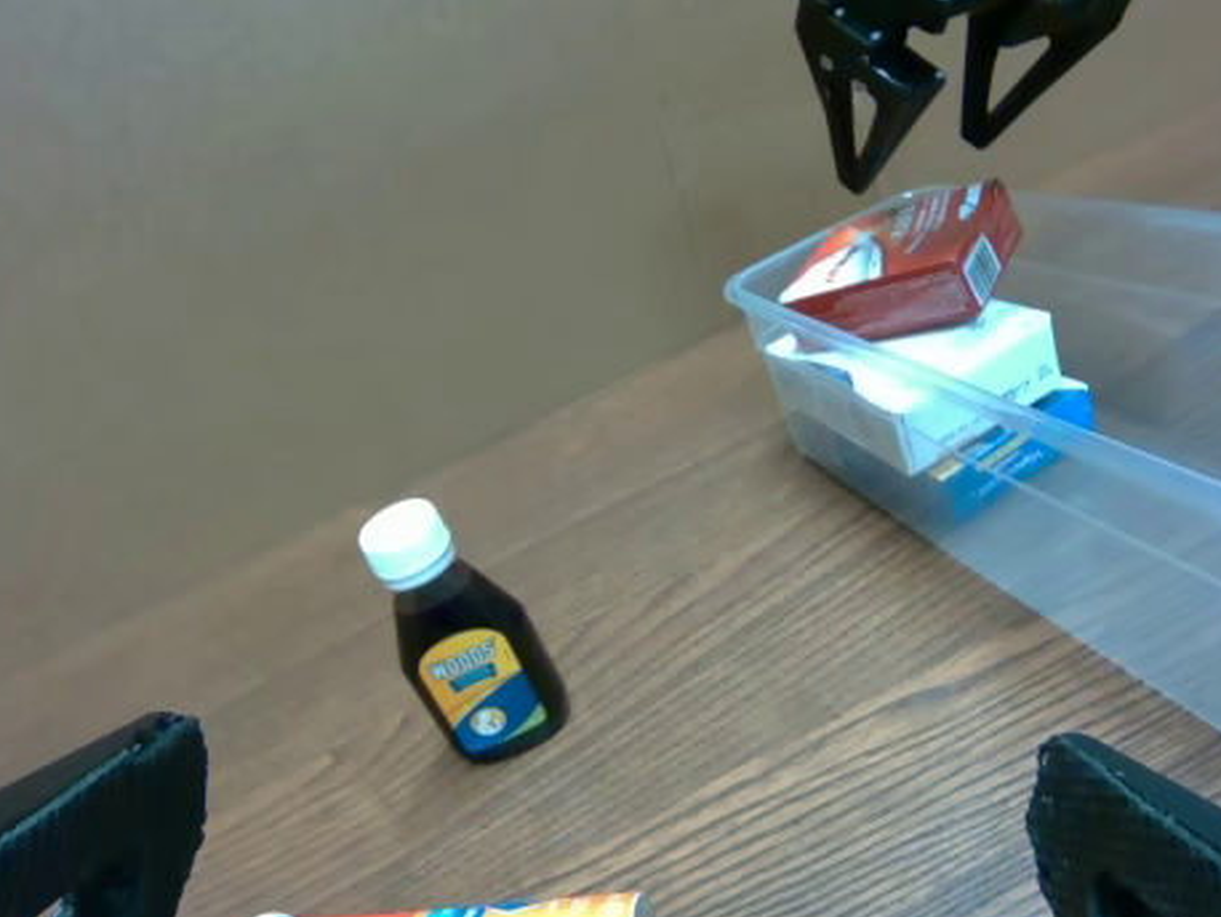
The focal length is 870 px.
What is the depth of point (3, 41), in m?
0.456
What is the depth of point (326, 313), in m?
0.558
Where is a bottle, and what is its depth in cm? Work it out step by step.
Position in the image: (481, 670)
Edge pixels: (399, 660), (512, 599)
Size in the image = √((512 − 399)² + (660 − 599)²) = 128 px
Actual size ≈ 4.8 cm
Distance = focal length × actual size ÷ size in the image = 870 × 4.8 ÷ 128 = 32.6 cm
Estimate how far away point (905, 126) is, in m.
0.338
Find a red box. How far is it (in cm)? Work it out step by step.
Position in the image: (899, 273)
Edge pixels: (788, 287), (1016, 243)
Size in the image = √((1016 − 788)² + (287 − 243)²) = 232 px
Actual size ≈ 9.7 cm
Distance = focal length × actual size ÷ size in the image = 870 × 9.7 ÷ 232 = 36.4 cm
